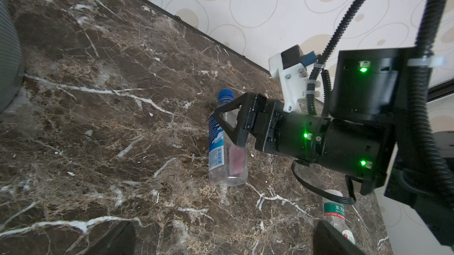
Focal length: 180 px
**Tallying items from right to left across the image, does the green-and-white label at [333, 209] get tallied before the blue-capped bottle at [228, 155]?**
Yes

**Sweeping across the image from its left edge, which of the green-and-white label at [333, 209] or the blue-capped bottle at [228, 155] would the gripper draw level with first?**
The blue-capped bottle

